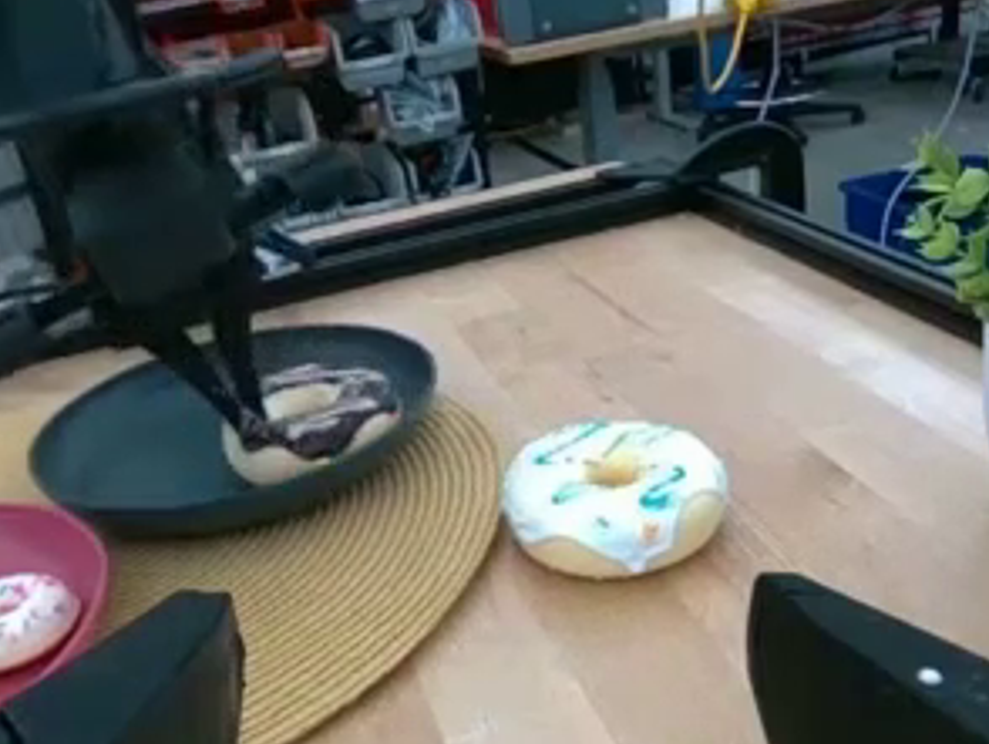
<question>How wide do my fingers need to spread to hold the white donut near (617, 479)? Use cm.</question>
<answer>7.8</answer>
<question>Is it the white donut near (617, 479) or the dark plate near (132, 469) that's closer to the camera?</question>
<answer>white donut</answer>
